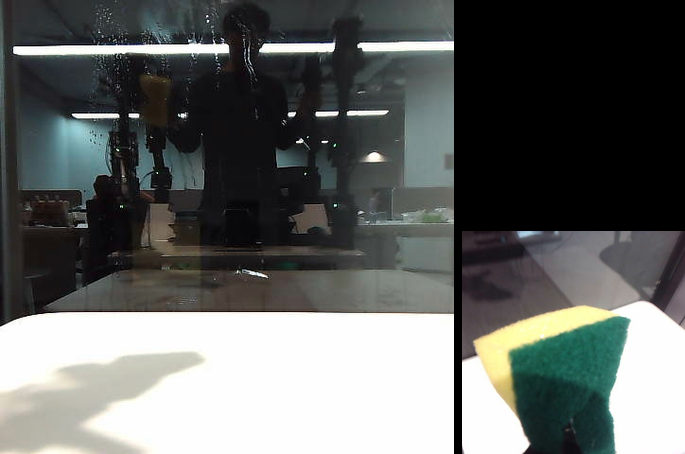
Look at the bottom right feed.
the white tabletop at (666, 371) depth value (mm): 607
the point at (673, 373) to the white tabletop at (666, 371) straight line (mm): 19
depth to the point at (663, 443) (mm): 469
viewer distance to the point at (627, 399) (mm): 534
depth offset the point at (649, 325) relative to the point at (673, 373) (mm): 128
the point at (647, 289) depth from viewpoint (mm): 818
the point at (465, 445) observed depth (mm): 423
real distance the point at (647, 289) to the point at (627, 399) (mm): 476
